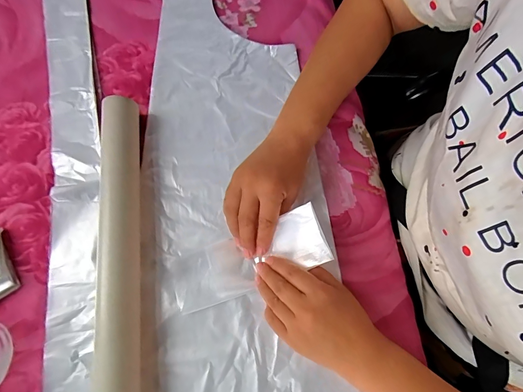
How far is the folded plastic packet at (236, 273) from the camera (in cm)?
32.8
